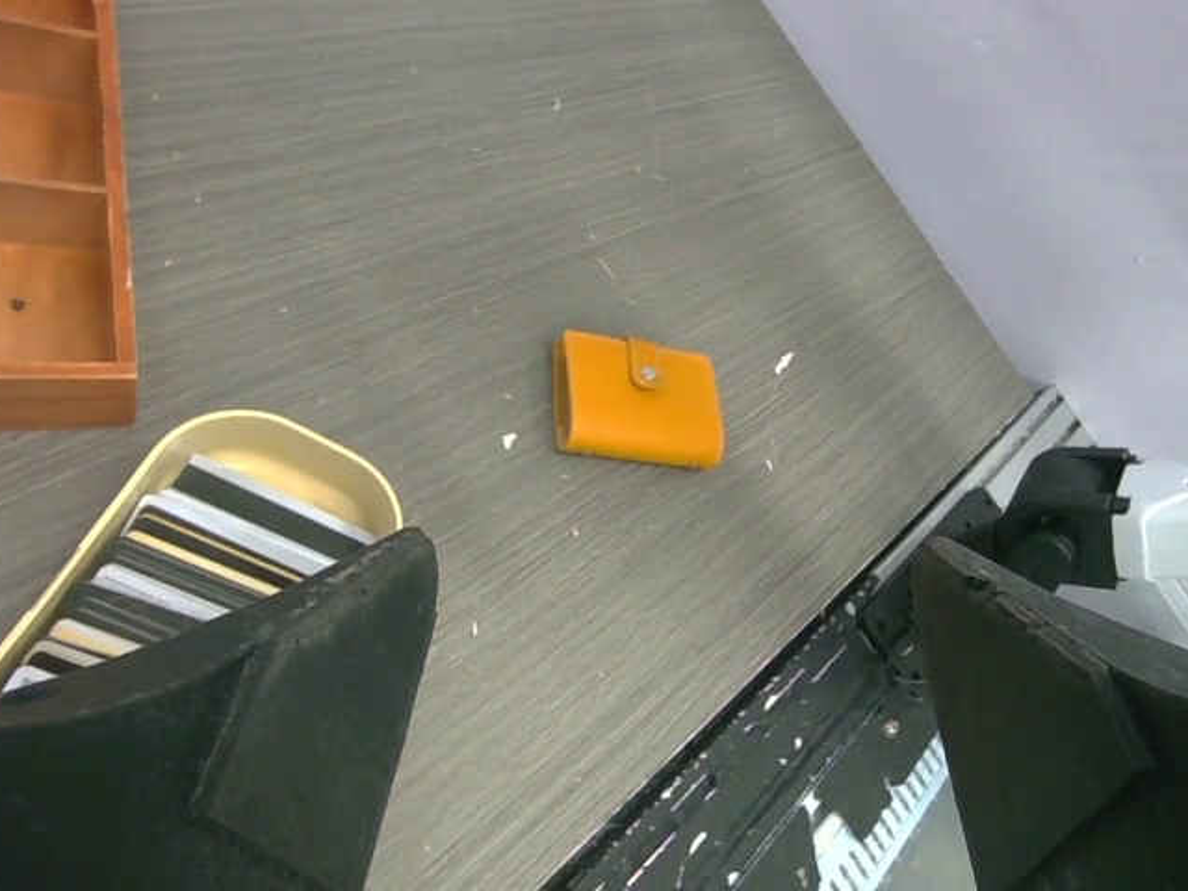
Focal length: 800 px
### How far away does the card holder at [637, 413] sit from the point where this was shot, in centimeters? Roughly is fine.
The card holder at [637, 413] sits about 47 centimeters away.

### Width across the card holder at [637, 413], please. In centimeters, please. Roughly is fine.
About 7 centimeters.

